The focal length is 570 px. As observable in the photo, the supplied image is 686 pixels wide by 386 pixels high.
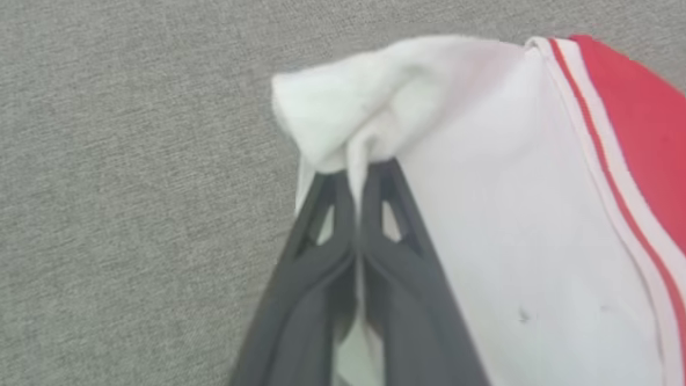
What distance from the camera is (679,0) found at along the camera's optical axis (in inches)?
9.96

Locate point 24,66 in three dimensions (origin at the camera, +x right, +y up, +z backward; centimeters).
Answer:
(-13.1, 5.2, -23.7)

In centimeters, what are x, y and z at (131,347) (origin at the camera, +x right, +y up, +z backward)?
(-6.7, -4.8, -19.0)

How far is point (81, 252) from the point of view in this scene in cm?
20.2

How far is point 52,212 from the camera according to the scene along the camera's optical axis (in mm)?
208

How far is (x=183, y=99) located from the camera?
0.747 feet

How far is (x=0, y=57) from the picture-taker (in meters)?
0.24

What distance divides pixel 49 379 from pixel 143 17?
147mm

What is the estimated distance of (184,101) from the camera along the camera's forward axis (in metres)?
0.23

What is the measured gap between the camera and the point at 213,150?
218 mm

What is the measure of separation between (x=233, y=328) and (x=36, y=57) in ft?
0.47

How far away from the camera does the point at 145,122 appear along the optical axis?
22.3cm

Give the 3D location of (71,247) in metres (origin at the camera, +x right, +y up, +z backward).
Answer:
(-0.093, -0.018, -0.203)

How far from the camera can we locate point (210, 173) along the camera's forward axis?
0.702 ft
